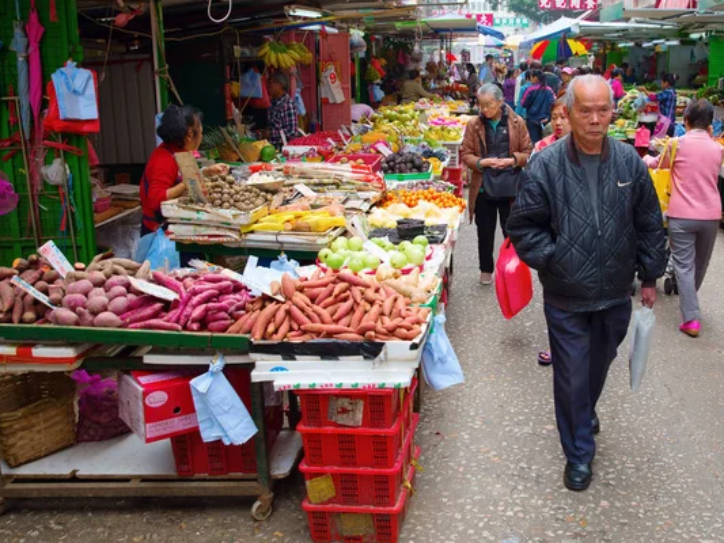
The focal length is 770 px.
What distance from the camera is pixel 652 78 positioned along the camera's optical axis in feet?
91.7

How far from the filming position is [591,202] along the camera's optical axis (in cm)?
377

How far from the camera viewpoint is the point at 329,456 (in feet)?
11.6

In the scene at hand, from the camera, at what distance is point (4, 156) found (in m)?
5.92

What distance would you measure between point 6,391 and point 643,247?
346 centimetres

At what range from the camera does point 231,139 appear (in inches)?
366

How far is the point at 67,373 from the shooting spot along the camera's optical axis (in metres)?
4.27

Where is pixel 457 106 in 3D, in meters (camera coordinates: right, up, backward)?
(2.41, 4.18, -19.51)

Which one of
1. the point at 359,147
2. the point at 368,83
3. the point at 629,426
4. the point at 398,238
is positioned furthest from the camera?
the point at 368,83

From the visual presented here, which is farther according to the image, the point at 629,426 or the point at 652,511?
the point at 629,426

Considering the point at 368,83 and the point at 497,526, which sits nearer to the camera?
the point at 497,526

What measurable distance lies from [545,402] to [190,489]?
2523mm

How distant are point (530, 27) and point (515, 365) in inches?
3118

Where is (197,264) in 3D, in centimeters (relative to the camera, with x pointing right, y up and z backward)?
(-98, 4, -458)

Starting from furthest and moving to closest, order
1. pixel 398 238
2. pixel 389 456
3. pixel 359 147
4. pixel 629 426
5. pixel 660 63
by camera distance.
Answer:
pixel 660 63 → pixel 359 147 → pixel 398 238 → pixel 629 426 → pixel 389 456

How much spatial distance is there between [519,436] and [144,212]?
342 centimetres

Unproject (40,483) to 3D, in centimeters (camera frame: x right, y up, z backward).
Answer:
(-166, -109, -394)

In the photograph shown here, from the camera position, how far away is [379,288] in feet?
13.2

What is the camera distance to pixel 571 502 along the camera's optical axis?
3.96 meters

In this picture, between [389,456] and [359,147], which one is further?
[359,147]

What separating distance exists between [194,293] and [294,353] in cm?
72

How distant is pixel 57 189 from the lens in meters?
6.07

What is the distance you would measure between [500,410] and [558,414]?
101cm
